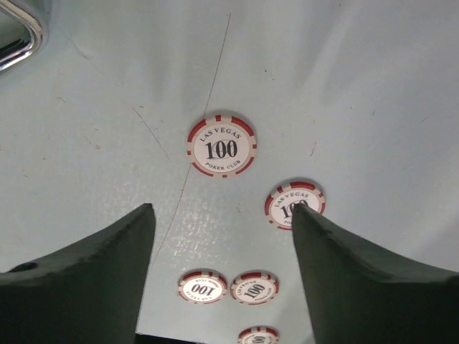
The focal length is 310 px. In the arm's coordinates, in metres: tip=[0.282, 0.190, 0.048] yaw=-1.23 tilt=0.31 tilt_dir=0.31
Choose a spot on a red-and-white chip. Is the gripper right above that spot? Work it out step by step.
Red-and-white chip: at (221, 142)
Where the gripper would land: (221, 162)
Error right in the picture ~ 0.000 m
Error up in the picture ~ 0.014 m
Picture right, in the arm's axes = (cos(yaw), sin(yaw)) = (cos(-1.23), sin(-1.23)) = (0.334, -0.942)
Picture up, in the arm's axes = (-sin(yaw), cos(yaw)) = (0.942, 0.334)
Move = error right * picture right + error up * picture up = 0.000 * (0.334, -0.942) + 0.014 * (0.942, 0.334) = (0.013, 0.005) m
Goal = tip + move = (0.282, 0.190) + (0.013, 0.005) = (0.295, 0.195) m
Length of the move = sqrt(0.013**2 + 0.005**2) = 0.014 m
Lined up (within 0.02 m)? 0.014 < 0.02, so yes
